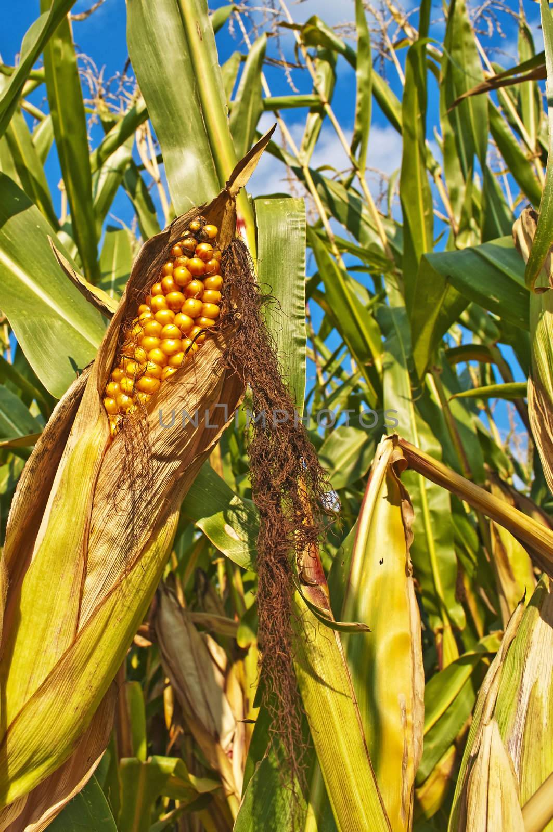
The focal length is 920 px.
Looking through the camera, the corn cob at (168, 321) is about 15.6 inches away.
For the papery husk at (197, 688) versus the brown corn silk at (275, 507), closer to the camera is the brown corn silk.
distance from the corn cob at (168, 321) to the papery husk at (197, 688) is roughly 11.2 inches
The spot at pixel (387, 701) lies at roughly 16.2 inches from the camera.
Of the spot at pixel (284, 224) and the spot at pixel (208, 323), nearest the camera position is the spot at pixel (208, 323).
